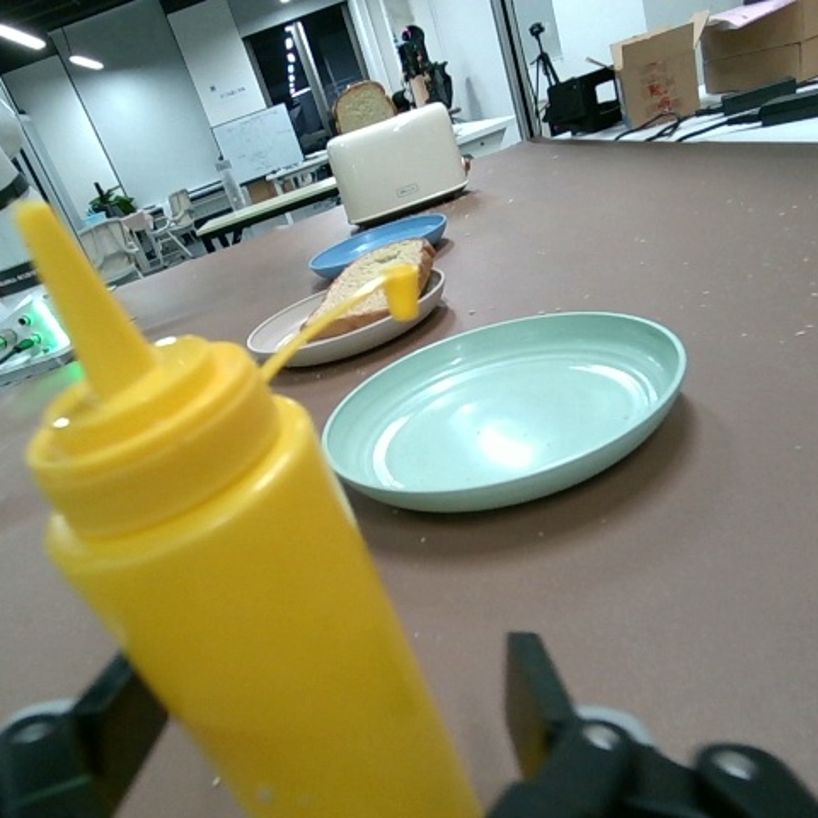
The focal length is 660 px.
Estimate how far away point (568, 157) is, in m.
1.23
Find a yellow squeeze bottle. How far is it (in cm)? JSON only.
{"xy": [201, 527], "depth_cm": 9.5}
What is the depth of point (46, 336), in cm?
98.2
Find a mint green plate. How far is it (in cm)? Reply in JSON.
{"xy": [505, 413], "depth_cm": 38.0}
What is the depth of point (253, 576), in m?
0.10
